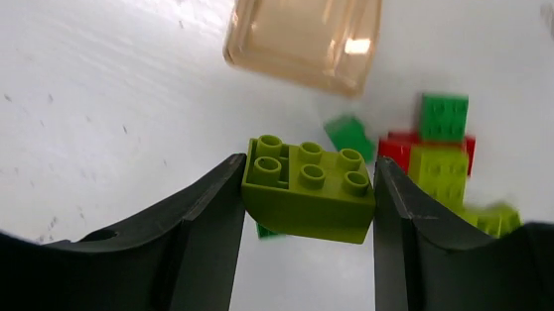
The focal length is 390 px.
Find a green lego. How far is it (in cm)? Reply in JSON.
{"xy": [308, 191], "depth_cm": 13.1}
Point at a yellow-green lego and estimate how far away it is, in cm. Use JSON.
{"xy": [438, 169], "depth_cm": 24.0}
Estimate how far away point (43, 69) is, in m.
0.26
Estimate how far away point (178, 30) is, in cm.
26.4
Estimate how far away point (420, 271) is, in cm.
5.9
